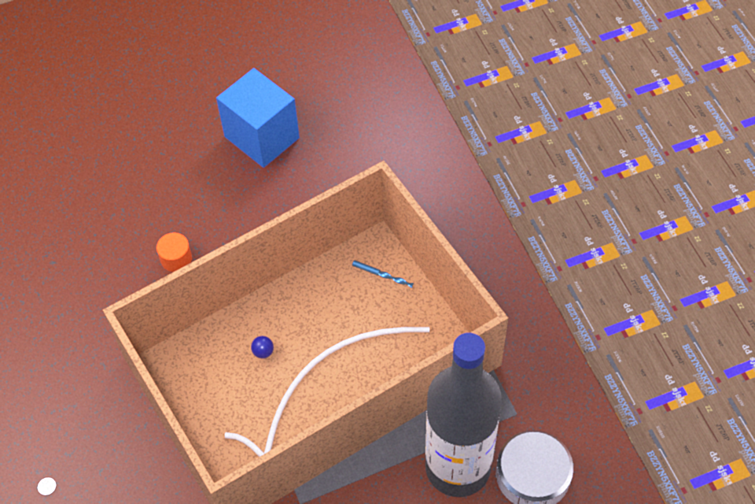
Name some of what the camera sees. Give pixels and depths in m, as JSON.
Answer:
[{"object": "box", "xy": [258, 117], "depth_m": 1.571}]

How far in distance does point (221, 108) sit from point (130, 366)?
14.40 inches

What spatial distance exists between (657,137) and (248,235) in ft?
4.145

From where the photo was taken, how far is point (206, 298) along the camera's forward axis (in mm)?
1480

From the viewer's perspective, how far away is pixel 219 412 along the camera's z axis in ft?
4.746

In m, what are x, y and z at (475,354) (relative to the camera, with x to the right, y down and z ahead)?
(0.092, 0.096, 1.146)

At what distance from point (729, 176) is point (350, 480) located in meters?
1.303

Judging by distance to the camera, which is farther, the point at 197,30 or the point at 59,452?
the point at 197,30

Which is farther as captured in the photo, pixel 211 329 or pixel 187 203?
pixel 187 203

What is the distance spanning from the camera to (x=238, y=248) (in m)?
1.437

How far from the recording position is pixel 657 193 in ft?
7.830

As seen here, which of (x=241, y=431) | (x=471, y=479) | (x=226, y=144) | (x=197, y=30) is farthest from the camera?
(x=197, y=30)

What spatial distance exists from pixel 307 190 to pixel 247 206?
0.082 metres

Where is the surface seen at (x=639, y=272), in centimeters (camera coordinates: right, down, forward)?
(49.3, 3.8, 229.5)

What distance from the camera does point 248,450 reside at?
1.421 metres

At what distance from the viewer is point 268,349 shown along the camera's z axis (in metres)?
1.464

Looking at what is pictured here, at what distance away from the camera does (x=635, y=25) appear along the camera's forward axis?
8.571 feet

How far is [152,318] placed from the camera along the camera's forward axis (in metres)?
1.445
